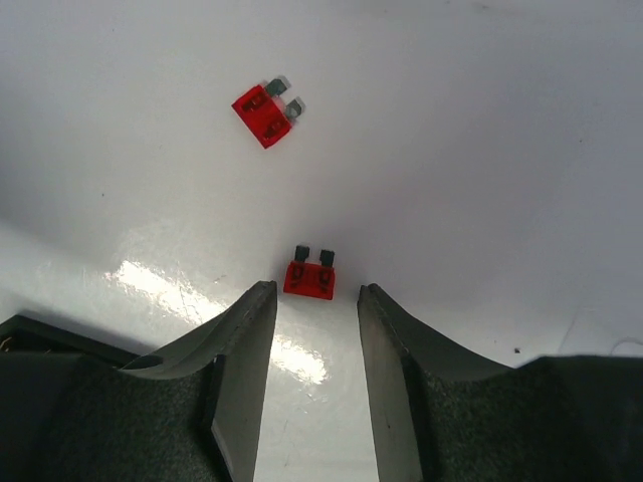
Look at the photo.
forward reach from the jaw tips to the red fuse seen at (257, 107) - 0.04 m
